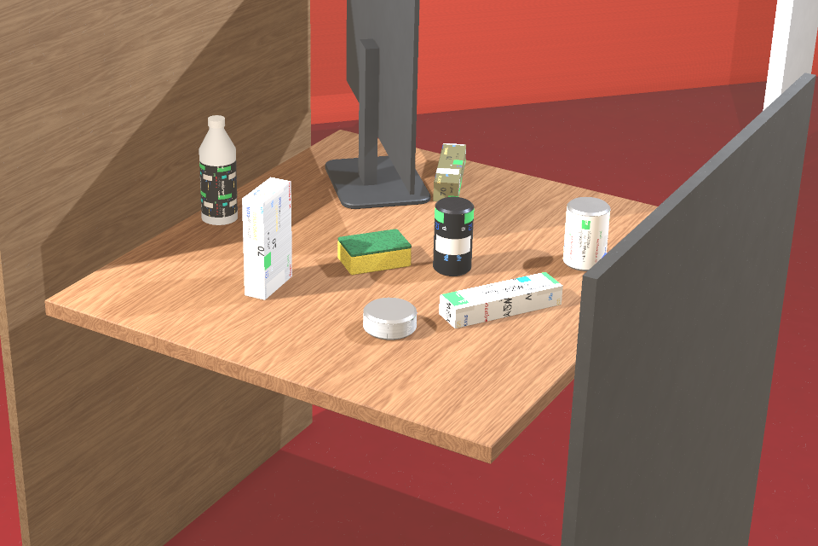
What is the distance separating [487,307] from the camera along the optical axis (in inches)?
100.91

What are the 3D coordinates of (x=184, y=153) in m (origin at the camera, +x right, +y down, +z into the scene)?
(-0.419, -0.223, 2.981)

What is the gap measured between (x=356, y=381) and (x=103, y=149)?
2.281ft

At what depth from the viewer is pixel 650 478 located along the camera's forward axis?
2474mm

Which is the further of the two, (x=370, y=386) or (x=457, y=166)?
(x=457, y=166)

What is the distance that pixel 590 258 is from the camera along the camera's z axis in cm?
273.0

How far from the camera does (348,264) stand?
271.0 centimetres

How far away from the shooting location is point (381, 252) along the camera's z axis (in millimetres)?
2713

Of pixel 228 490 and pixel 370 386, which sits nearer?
pixel 370 386

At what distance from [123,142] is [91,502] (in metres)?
0.69

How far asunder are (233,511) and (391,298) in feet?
3.23

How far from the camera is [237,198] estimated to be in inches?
117.42

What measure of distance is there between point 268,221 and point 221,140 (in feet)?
1.00

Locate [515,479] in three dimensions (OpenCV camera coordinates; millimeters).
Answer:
(234, 451, 3493)

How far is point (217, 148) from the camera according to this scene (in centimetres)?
281.6

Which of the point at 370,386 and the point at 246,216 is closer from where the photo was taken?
the point at 370,386

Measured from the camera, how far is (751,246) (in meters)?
2.66
